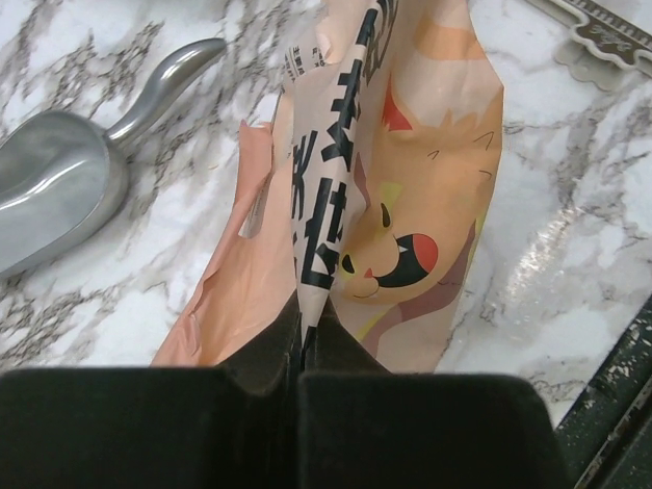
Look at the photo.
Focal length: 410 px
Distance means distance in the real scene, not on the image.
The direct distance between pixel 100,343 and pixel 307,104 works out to 245 mm.
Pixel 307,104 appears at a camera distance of 112 mm.
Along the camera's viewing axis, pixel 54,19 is 315 mm out.
